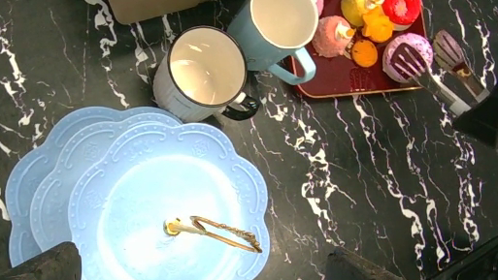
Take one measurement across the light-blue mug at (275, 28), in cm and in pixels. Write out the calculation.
True size ≈ 9.8 cm
Edges: (229, 26), (314, 31)
Apparent size = √((314 − 229)² + (31 − 26)²) = 85 px
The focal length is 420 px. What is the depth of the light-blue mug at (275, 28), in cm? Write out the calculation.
Distance = focal length × true size / apparent size = 420 × 9.8 / 85 = 48.4 cm
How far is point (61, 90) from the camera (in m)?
0.49
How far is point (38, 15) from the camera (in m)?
0.48
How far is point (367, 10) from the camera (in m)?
0.59
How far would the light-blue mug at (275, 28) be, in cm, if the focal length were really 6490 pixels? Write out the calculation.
Distance = focal length × true size / apparent size = 6490 × 9.8 / 85 = 748.3 cm
